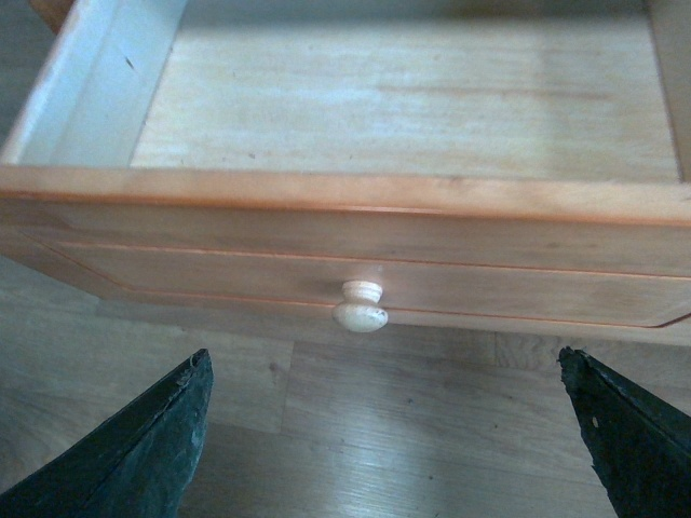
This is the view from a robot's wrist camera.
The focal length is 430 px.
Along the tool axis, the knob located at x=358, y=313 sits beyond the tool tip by 0.07 meters.
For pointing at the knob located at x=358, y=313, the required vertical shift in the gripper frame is down.
